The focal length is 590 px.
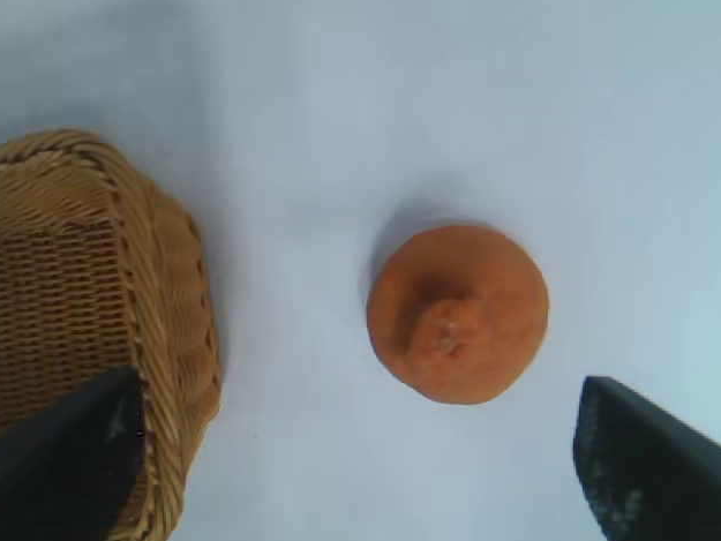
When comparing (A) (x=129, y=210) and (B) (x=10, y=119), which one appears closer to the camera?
(A) (x=129, y=210)

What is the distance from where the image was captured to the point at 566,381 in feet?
0.943

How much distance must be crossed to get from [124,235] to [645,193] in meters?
0.227

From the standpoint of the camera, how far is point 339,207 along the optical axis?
0.974ft

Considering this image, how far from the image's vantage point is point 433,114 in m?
0.281

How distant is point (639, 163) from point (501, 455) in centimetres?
15.6

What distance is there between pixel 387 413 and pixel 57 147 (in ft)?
0.650

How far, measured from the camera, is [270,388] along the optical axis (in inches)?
12.58

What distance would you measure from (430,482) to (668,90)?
22.1cm

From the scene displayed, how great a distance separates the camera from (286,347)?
1.029 ft

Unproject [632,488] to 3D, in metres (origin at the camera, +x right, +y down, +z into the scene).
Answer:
(0.046, 0.037, 0.100)

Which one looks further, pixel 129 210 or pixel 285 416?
pixel 285 416

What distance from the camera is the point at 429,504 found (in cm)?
31.3

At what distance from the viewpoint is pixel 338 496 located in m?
0.321

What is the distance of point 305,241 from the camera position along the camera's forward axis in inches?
11.94

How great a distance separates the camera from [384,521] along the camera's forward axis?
0.320 meters

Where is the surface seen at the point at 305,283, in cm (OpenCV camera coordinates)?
(-3.0, 0.7, 30.6)

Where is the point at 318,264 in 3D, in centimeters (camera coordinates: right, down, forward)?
(-2.2, -0.3, 30.4)

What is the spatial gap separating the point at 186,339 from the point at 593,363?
193mm

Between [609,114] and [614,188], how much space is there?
0.033m
